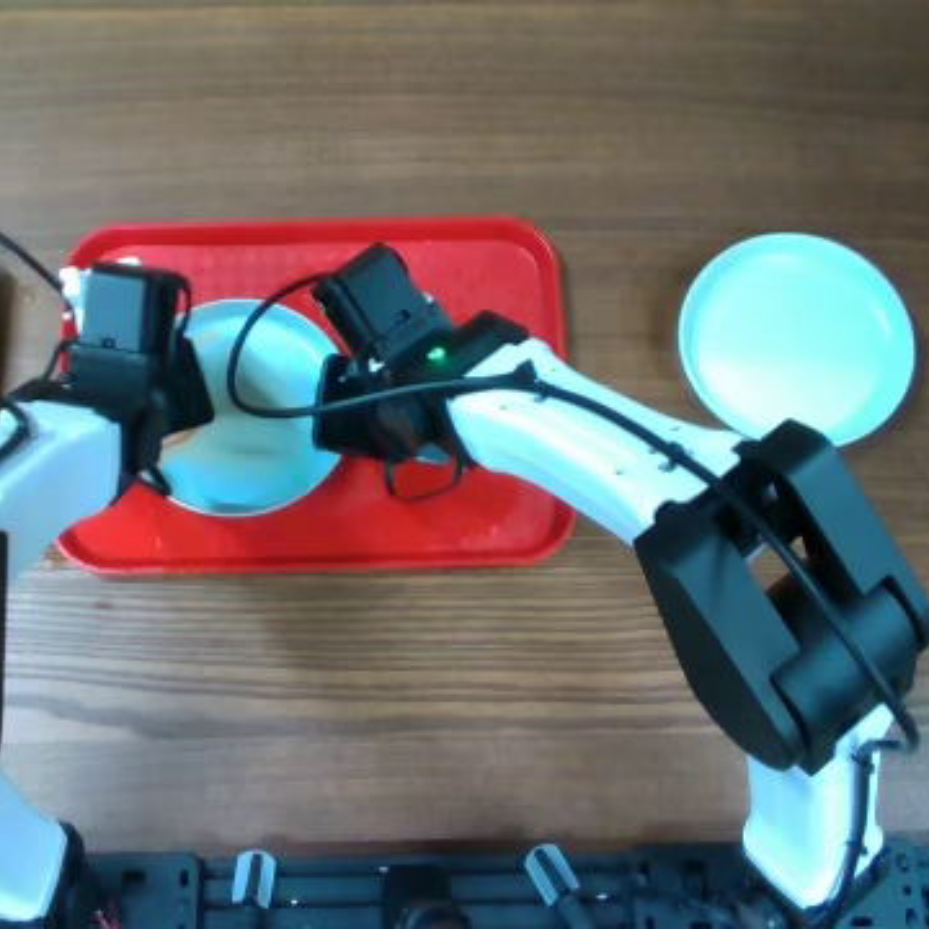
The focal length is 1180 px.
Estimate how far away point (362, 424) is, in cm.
81.9
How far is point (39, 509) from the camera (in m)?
0.57
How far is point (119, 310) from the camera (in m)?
0.71
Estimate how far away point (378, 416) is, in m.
0.79
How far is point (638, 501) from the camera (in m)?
0.51
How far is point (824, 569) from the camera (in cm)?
51.2
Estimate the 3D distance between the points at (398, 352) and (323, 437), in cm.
12.7
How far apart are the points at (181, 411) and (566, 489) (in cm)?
35.3
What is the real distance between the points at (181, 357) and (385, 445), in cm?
16.0
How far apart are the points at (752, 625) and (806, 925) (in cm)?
29.2
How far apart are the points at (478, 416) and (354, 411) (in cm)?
21.2
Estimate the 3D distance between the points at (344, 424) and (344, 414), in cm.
0.7
